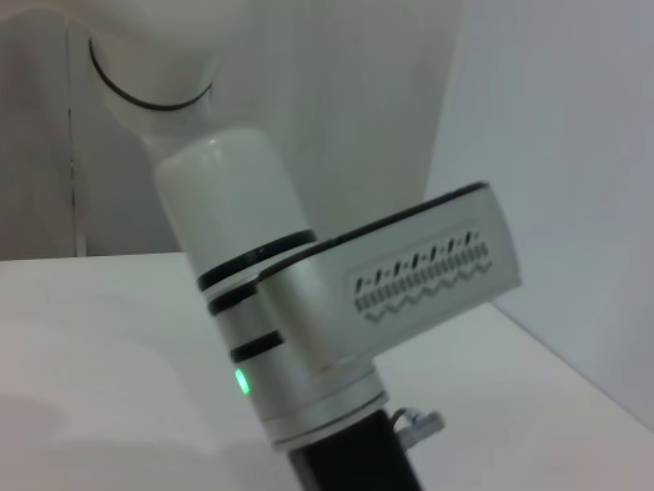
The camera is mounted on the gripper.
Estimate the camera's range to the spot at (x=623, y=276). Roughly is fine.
23 inches
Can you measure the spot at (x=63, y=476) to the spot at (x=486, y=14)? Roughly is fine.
22 inches
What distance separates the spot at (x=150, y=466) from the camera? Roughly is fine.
18 inches
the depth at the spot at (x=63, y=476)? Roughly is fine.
17 inches
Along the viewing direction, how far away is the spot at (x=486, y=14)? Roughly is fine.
29 inches
